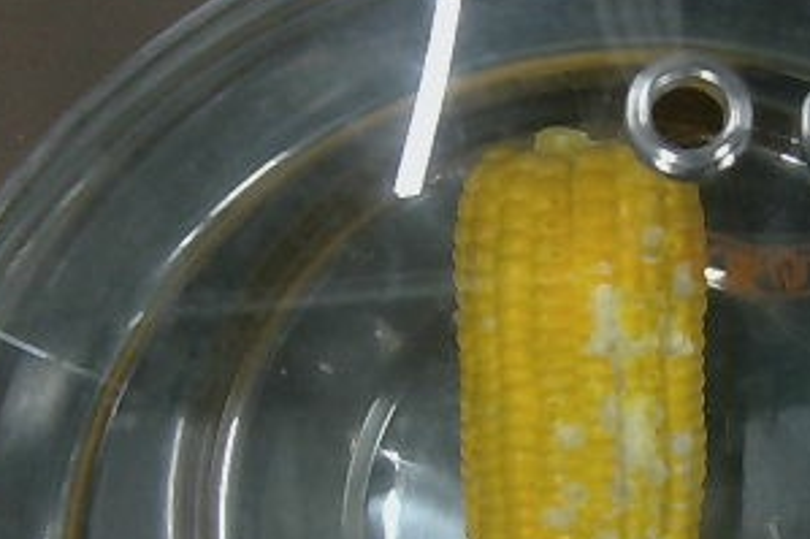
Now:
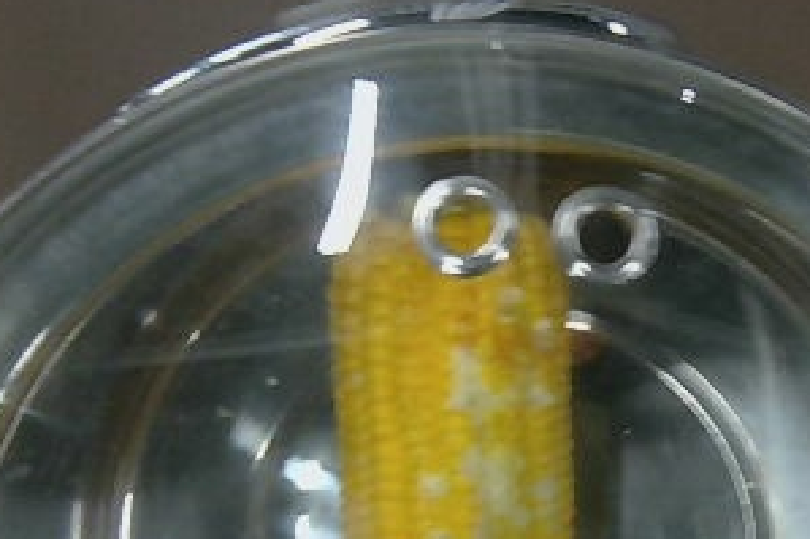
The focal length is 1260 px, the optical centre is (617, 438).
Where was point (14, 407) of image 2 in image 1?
[142, 335]
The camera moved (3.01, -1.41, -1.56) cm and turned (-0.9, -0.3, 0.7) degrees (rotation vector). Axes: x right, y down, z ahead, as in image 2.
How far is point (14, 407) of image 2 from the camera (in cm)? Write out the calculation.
In image 1: (142, 335)
Lens distortion: small
With the camera's turn undone = (142, 335) rotated by (0.9, 0.3, -0.7) degrees = (148, 321)
Disparity in x = 148 - 14 = 134 px
Pixels from centre = 148 - 617 = -469 px
Depth = (focal length * move right - pixels from centre * move ahead) / disparity = (1260 * 3.01 - (-469) * (-1.56)) / 134 = (3792.6 - 731.64) / 134 = 3060.96 / 134 = 22.8 cm
